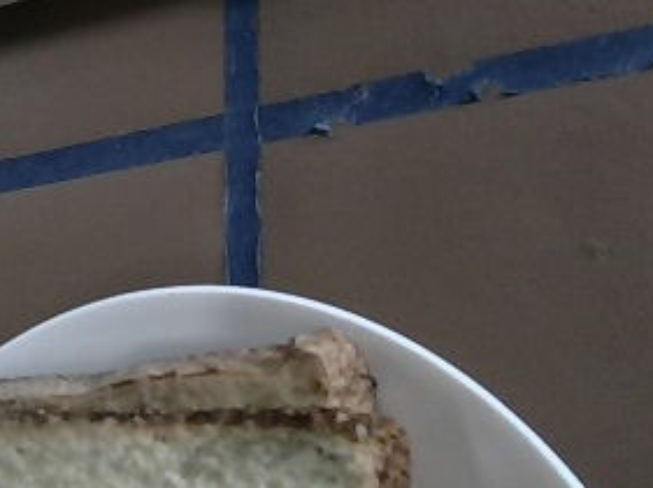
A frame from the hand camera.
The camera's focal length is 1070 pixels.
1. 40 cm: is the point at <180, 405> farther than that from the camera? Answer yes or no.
no
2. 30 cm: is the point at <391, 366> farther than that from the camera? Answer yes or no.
no
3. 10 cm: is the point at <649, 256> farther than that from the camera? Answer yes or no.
yes
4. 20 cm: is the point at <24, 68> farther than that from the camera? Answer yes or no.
yes
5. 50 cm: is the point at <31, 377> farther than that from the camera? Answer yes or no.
no
